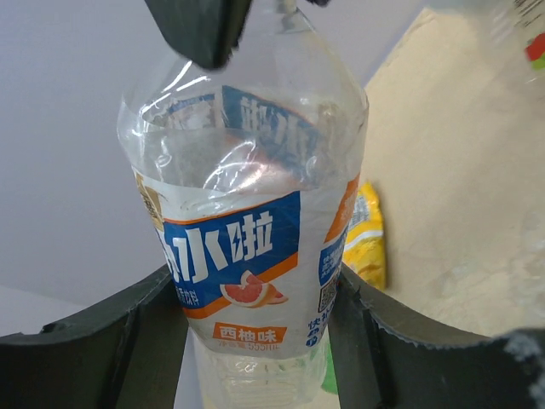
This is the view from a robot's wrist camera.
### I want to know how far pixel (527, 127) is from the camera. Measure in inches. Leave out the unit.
13.9

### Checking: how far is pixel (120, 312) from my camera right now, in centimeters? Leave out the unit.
8.4

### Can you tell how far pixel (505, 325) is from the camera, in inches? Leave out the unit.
11.8

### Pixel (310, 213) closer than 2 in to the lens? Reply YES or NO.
NO.

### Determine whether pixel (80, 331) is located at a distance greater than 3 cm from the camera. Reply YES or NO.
YES.

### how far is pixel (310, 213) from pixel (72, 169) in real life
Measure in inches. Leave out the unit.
22.3

